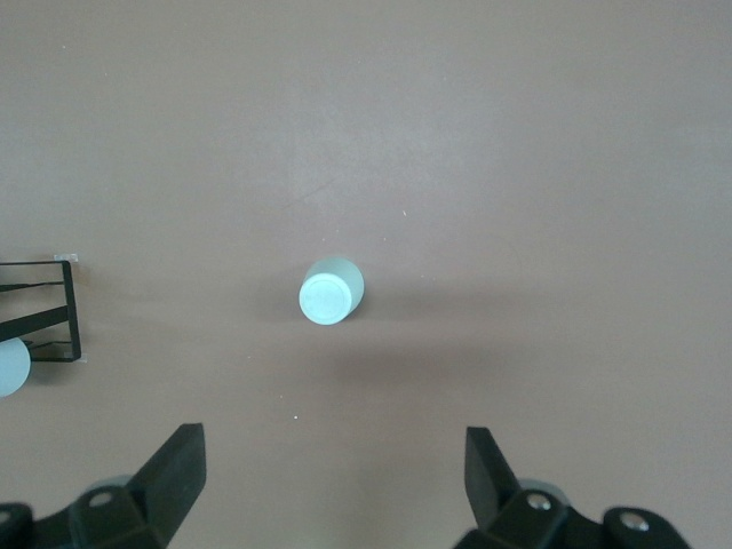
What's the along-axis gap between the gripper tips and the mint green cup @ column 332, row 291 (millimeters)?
I'd say 308 millimeters.
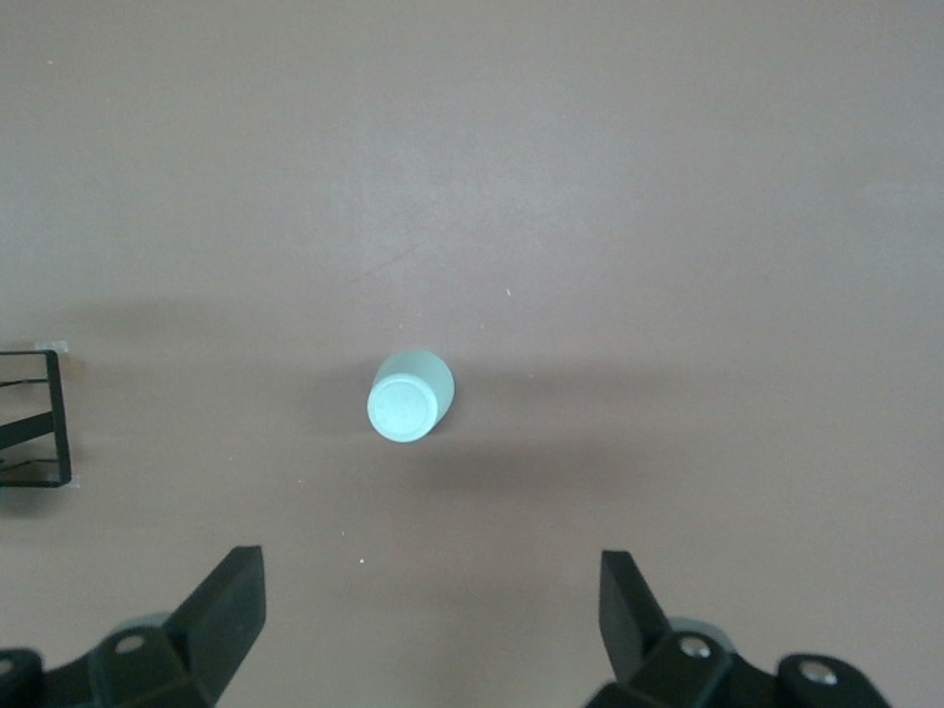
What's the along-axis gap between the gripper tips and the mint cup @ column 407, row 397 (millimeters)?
I'd say 290 millimeters.
